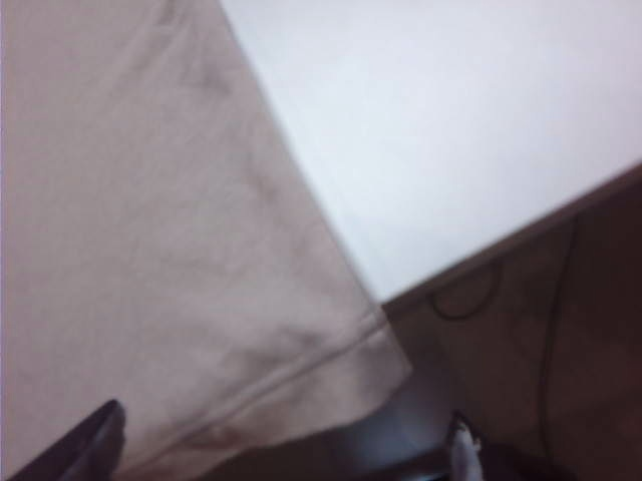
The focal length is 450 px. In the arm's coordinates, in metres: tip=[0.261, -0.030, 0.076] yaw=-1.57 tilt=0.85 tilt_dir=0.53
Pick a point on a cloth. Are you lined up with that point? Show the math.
Cloth: at (182, 286)
Where the gripper would land, going straight down: (373, 387)
Error right in the image ~ -0.082 m
Error up in the image ~ 0.030 m
Image right, in the arm's axes = (cos(yaw), sin(yaw)) = (cos(-1.57), sin(-1.57)) = (0.001, -1.000)
Image up, in the arm's axes = (-sin(yaw), cos(yaw)) = (1.000, 0.001)
Move = error right * image right + error up * image up = -0.082 * (0.001, -1.000) + 0.030 * (1.000, 0.001) = (0.030, 0.082) m
Target = tip + move = (0.261, -0.030) + (0.030, 0.082) = (0.291, 0.052) m
Length of the move = sqrt(0.030**2 + 0.082**2) = 0.087 m
Lined up (within 0.02 m)? 0.087 >= 0.02, so no
